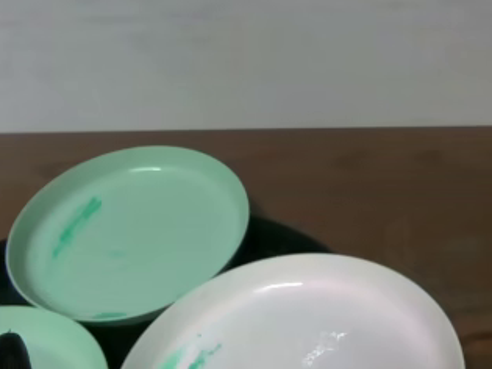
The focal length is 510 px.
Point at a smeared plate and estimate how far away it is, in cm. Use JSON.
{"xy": [128, 232], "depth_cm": 40.0}
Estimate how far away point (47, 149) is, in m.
0.614
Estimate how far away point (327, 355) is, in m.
0.287
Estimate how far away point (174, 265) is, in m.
0.367
